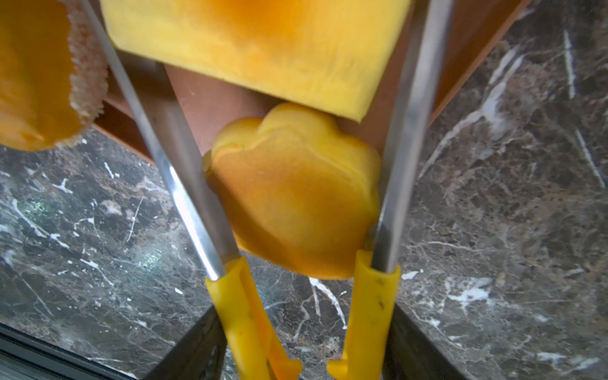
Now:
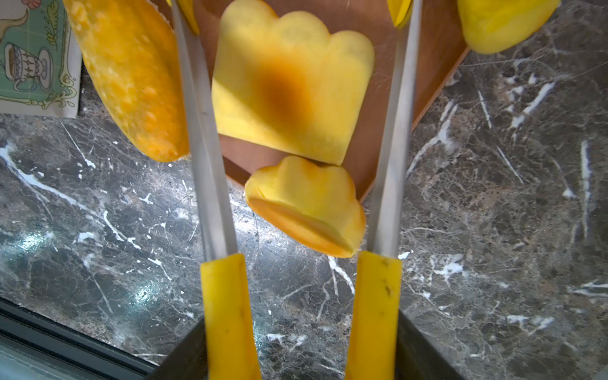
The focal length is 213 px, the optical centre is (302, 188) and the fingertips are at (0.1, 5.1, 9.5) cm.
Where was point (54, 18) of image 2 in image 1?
out of view
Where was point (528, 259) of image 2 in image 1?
[583, 290]
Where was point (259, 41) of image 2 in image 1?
out of view
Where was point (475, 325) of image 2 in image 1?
[493, 359]
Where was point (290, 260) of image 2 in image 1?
[258, 271]
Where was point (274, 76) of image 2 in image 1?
out of view
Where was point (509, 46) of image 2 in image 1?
out of view
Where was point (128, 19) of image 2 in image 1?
out of view
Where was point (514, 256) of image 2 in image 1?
[565, 285]
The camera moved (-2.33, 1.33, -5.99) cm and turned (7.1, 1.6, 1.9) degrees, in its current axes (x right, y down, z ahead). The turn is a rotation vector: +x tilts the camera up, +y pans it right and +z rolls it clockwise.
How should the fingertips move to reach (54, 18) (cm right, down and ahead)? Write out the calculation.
Same point in image 1: out of view, so can't triangulate
Depth ≈ 15.5 cm
Right of the camera ≈ -18.1 cm
Down from the camera ≈ -11.6 cm
From the fingertips = (right, down, depth) − fingertips = (-18.1, -11.6, 15.5) − (0.1, 5.1, 9.5) = (-18.2, -16.7, 6.0) cm
Would the fingertips close on that exact spot? no
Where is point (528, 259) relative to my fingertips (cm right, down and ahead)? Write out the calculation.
Same point in image 1: (583, 290)
Lens distortion: small
With the camera's turn undone = (583, 290) rotated by (-7.1, -1.6, -1.9) degrees = (589, 310)
Disparity in x = 589 − 528 = 61 px
Pixels from centre = 589 − 302 = 287 px
Depth = (focal length × move right − pixels from centre × move ahead) ÷ disparity = (213 × (-2.33) − 287 × (-5.99)) ÷ 61 = (-496.29 − (-1719.13)) ÷ 61 = 1222.84 ÷ 61 = 20.0 cm
Right of the camera ≈ 21.2 cm
Down from the camera ≈ 6.2 cm
From the fingertips = (right, down, depth) − fingertips = (21.2, 6.2, 20.0) − (0.1, 5.1, 9.5) = (21.1, 1.1, 10.5) cm
Would the fingertips close on that exact spot? no
